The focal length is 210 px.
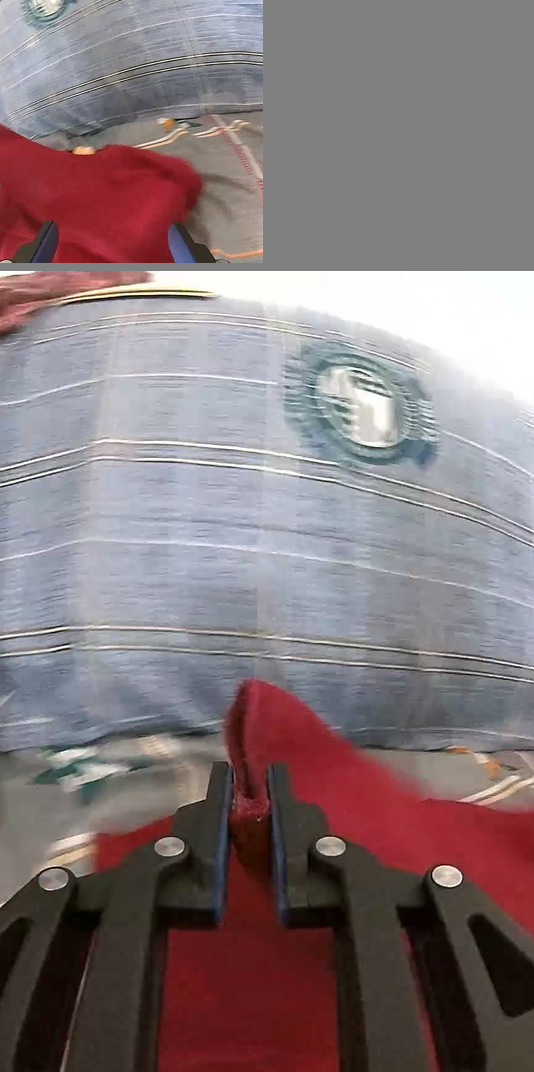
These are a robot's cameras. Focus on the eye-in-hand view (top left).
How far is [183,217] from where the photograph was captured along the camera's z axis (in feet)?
0.582

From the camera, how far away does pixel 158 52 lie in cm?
34.3

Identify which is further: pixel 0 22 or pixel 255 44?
pixel 0 22

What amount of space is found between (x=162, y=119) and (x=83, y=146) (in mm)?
143

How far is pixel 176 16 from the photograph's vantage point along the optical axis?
0.313 metres

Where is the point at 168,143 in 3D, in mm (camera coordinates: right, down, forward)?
(54, 16, 295)

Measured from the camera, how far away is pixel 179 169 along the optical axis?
0.664 ft

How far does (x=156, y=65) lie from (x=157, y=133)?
0.409 ft

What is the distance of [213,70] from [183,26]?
9.0 centimetres

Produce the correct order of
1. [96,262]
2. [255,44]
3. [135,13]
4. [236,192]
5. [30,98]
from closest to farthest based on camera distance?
[96,262] < [236,192] < [255,44] < [135,13] < [30,98]

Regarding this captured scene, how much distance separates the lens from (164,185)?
19.5 centimetres

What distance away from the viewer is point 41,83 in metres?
0.433

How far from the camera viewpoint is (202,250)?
0.078m

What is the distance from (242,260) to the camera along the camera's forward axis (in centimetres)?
12.8

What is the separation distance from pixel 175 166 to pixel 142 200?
0.048 metres

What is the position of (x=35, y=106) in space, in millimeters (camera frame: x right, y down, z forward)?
(-226, -66, 453)

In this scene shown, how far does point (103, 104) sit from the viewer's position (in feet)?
1.344

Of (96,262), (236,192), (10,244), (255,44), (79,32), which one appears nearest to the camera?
(96,262)

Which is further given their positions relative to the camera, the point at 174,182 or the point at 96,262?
the point at 174,182

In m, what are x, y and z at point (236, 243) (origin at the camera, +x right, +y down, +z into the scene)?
(0.095, 0.092, 0.143)

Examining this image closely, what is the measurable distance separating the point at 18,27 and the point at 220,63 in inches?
17.66

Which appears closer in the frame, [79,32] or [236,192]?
[236,192]

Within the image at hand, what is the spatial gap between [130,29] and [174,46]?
0.281 feet
